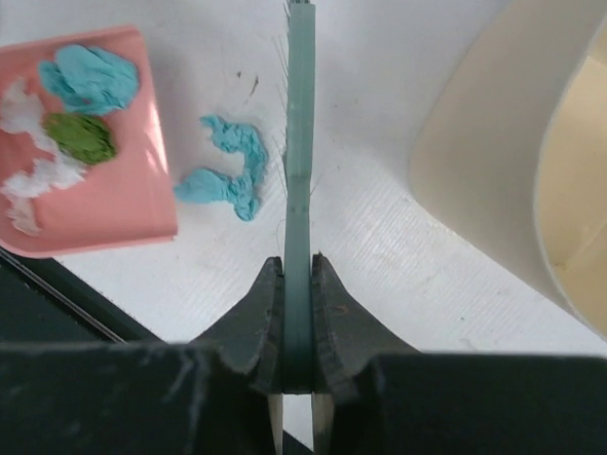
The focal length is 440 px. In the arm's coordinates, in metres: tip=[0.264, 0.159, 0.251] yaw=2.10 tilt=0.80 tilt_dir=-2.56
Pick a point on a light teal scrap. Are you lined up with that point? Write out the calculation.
Light teal scrap: pixel (252, 155)
Spot straight below the gripper: (317, 210)
Offset right in the picture ≈ -0.055 m
Offset up in the picture ≈ 0.047 m
Picture right, in the arm's axes = (cos(yaw), sin(yaw)) = (cos(2.10), sin(2.10)) = (-0.505, 0.863)
Picture up, in the arm's axes = (-sin(yaw), cos(yaw)) = (-0.863, -0.505)
Move = offset right × picture right + offset up × picture up = -0.055 × (-0.505, 0.863) + 0.047 × (-0.863, -0.505) = (-0.013, -0.071) m
New position = tip + move = (0.264, 0.159) + (-0.013, -0.071) = (0.251, 0.088) m
Distance to move = √((-0.013)² + (-0.071)²) = 0.072 m
Lined up (within 0.02 m)? 0.072 ≥ 0.02, so no
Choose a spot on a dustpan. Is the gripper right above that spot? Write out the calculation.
Dustpan: pixel (109, 203)
Spot straight below the gripper: (317, 210)
Offset right in the picture ≈ -0.152 m
Offset up in the picture ≈ 0.010 m
Picture right, in the arm's axes = (cos(yaw), sin(yaw)) = (cos(2.10), sin(2.10)) = (-0.505, 0.863)
Picture up, in the arm's axes = (-sin(yaw), cos(yaw)) = (-0.863, -0.505)
Move = offset right × picture right + offset up × picture up = -0.152 × (-0.505, 0.863) + 0.010 × (-0.863, -0.505) = (0.068, -0.136) m
New position = tip + move = (0.264, 0.159) + (0.068, -0.136) = (0.332, 0.023) m
Distance to move = √(0.068² + (-0.136)²) = 0.152 m
Lined up (within 0.02 m)? 0.152 ≥ 0.02, so no
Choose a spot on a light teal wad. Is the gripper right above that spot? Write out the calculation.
Light teal wad: pixel (88, 75)
Spot straight below the gripper: (317, 210)
Offset right in the picture ≈ -0.147 m
Offset up in the picture ≈ 0.096 m
Picture right, in the arm's axes = (cos(yaw), sin(yaw)) = (cos(2.10), sin(2.10)) = (-0.505, 0.863)
Picture up, in the arm's axes = (-sin(yaw), cos(yaw)) = (-0.863, -0.505)
Move = offset right × picture right + offset up × picture up = -0.147 × (-0.505, 0.863) + 0.096 × (-0.863, -0.505) = (-0.009, -0.175) m
New position = tip + move = (0.264, 0.159) + (-0.009, -0.175) = (0.255, -0.016) m
Distance to move = √((-0.009)² + (-0.175)²) = 0.175 m
Lined up (within 0.02 m)? 0.175 ≥ 0.02, so no
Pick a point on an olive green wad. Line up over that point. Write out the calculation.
Olive green wad: pixel (78, 137)
Spot straight below the gripper: (317, 210)
Offset right in the picture ≈ -0.159 m
Offset up in the picture ≈ 0.056 m
Picture right, in the arm's axes = (cos(yaw), sin(yaw)) = (cos(2.10), sin(2.10)) = (-0.505, 0.863)
Picture up, in the arm's axes = (-sin(yaw), cos(yaw)) = (-0.863, -0.505)
Move = offset right × picture right + offset up × picture up = -0.159 × (-0.505, 0.863) + 0.056 × (-0.863, -0.505) = (0.032, -0.165) m
New position = tip + move = (0.264, 0.159) + (0.032, -0.165) = (0.296, -0.006) m
Distance to move = √(0.032² + (-0.165)²) = 0.168 m
Lined up before the move (within 0.02 m)? 0.168 ≥ 0.02, so no
